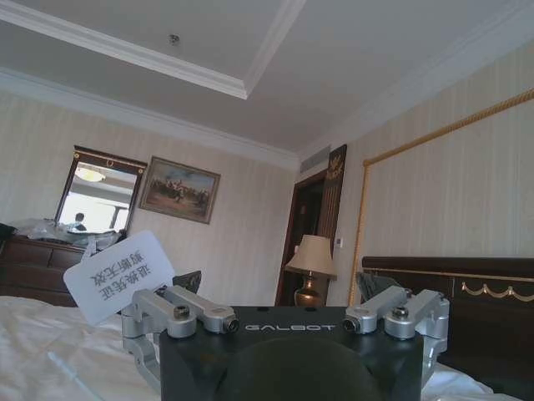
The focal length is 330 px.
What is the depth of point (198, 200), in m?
3.83
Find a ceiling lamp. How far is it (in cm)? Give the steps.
Pixel: (88, 175)
Endpoints: (75, 171), (103, 178)
Size in pixels = sqrt((103 - 75)^2 + (178 - 171)^2) = 29 px
Real size: about 28.9 cm
Depth = focal length * real size / size in pixels = 330 * 28.9 / 29 = 328.9 cm
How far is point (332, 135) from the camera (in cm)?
343.1
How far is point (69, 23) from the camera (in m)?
2.65
